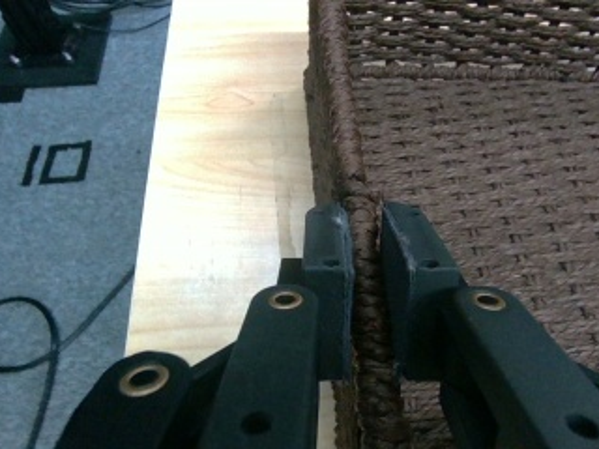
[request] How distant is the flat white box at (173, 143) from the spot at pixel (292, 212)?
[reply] I'd need a view that shows the flat white box, and this one doesn't.
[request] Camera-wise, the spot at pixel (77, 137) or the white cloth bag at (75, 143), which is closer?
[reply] I don't see a white cloth bag.
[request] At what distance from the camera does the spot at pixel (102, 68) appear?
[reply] That's 119.4 centimeters.
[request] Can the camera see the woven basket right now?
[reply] Yes.
